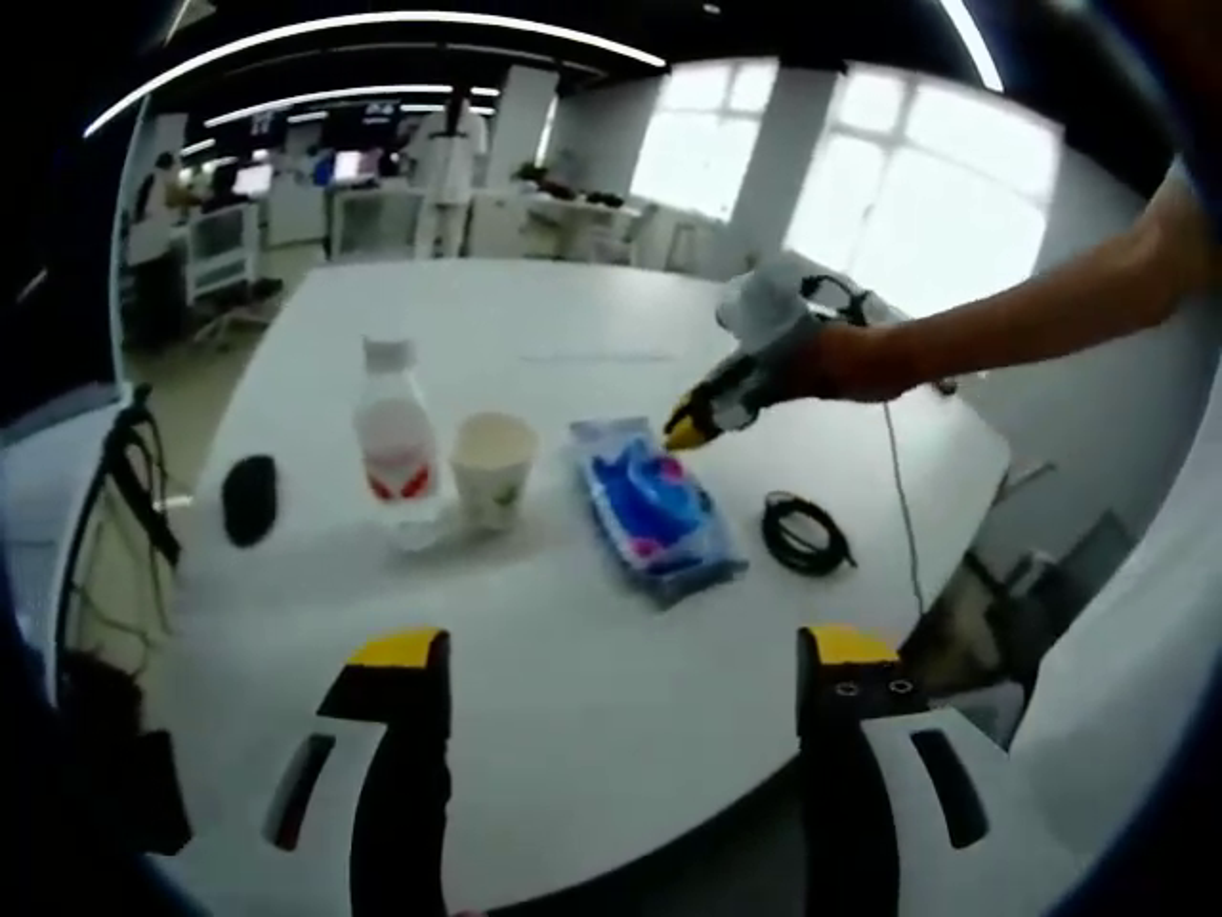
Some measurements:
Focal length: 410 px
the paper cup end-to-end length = 0.095 m
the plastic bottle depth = 0.221 m
